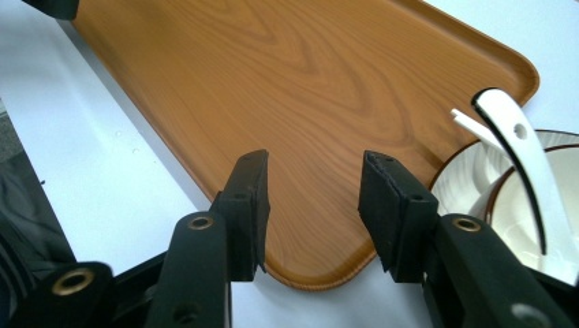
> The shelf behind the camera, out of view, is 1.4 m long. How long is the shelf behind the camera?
1.4 m
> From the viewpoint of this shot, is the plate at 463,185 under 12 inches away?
Yes.
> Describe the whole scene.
A brown tray with a wood-grain pattern and rounded corners lies on a white tabletop. To the right are white dishes with dark rims, with a white-and-black utensil handle sticking up from them. Two black gripper fingers reach in from the bottom of the view, and something dark is visible past the table's edge on the left.
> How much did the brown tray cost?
I can't tell its price from the photo.
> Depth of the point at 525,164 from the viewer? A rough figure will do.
4 inches.
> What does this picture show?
A black two-fingered gripper is held over a white table with a brown wood-grain tray and some white dishes with dark rims on it.
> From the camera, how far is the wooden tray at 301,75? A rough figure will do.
9 inches.
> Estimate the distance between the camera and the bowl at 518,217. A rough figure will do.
5 inches.
